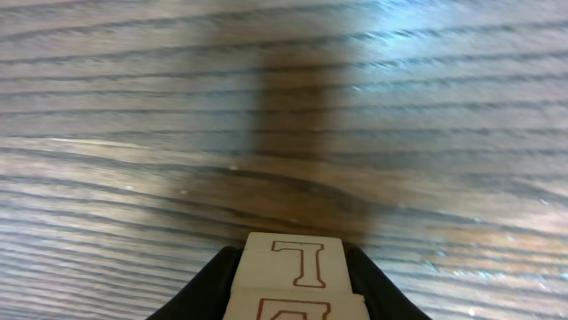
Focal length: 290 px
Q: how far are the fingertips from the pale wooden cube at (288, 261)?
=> 1.3 centimeters
